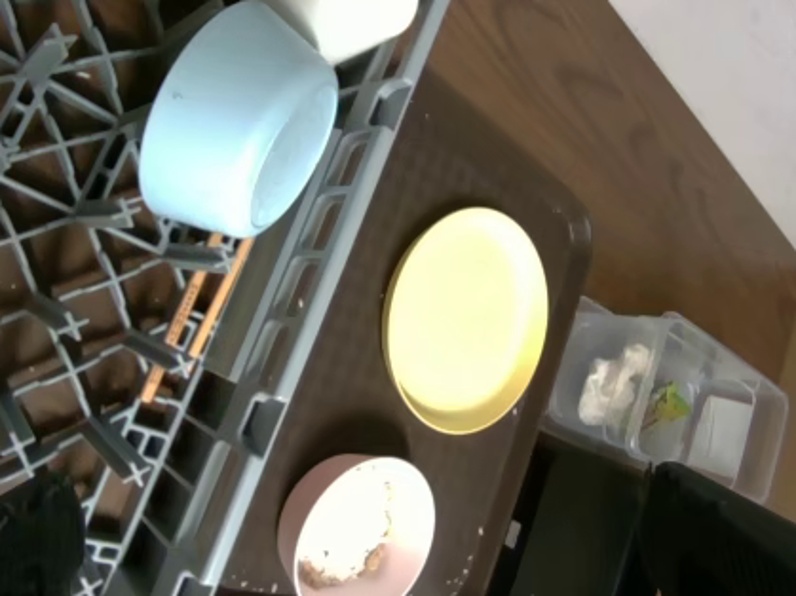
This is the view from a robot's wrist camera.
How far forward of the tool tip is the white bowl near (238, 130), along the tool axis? Something like 19.8 centimeters.
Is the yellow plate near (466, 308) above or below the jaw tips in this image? The yellow plate near (466, 308) appears above the jaw tips in the image.
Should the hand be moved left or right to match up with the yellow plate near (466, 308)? Pretty sure it's right.
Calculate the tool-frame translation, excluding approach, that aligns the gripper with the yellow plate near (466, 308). Go 9.4 centimeters right and 17.6 centimeters down.
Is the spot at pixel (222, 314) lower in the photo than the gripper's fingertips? No.
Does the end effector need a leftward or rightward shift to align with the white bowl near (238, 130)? Left, that's it.
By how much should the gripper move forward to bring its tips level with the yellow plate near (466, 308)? Estimated 38.6 centimeters.
